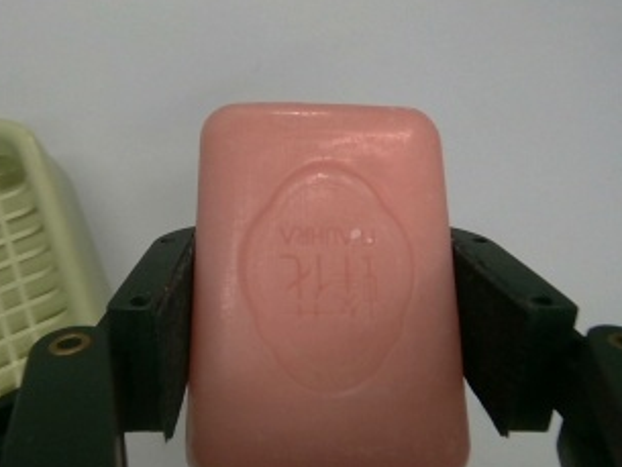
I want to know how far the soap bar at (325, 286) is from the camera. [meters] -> 0.080
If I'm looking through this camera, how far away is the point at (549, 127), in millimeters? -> 237
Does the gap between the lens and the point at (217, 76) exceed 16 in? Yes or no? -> No.
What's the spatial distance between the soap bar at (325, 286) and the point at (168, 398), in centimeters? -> 3.3
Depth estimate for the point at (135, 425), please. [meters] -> 0.069
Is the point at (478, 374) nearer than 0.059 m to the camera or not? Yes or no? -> No.
